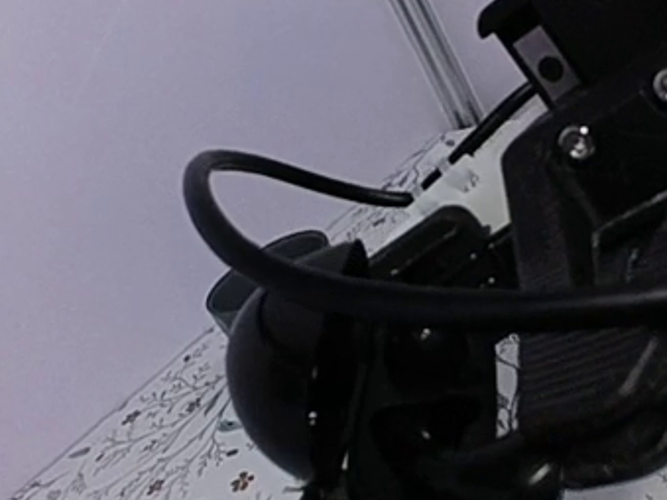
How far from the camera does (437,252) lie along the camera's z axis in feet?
0.54

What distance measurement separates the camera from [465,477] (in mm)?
81

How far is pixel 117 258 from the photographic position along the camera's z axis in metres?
0.59

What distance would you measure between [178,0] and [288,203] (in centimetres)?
23.5

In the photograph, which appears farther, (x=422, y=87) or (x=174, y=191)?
(x=422, y=87)

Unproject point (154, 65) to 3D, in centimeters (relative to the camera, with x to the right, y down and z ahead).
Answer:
(-17.2, -16.9, 60.4)

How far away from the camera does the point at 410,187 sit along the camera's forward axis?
2.317 feet

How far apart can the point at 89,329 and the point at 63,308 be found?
3.0 cm

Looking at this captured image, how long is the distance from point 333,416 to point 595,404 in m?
0.04

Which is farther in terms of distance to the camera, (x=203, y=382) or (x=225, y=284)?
(x=203, y=382)

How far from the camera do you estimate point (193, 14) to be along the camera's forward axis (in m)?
0.62

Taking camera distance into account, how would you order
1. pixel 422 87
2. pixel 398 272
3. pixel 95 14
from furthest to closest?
pixel 422 87 > pixel 95 14 > pixel 398 272

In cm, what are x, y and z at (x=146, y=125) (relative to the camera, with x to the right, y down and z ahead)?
(-17.5, -11.2, 60.2)

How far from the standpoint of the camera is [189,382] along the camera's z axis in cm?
56.0

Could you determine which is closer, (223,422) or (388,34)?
(223,422)

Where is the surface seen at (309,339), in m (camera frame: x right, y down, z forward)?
(-0.003, 0.012, 0.091)

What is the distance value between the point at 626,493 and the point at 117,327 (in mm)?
464

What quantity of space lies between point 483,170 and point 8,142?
1.584 feet

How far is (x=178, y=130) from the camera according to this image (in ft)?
2.04

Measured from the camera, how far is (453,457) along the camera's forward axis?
0.284 ft

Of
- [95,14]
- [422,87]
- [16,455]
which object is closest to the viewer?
[16,455]

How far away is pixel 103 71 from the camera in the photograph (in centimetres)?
57.5

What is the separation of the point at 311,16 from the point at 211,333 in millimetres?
356
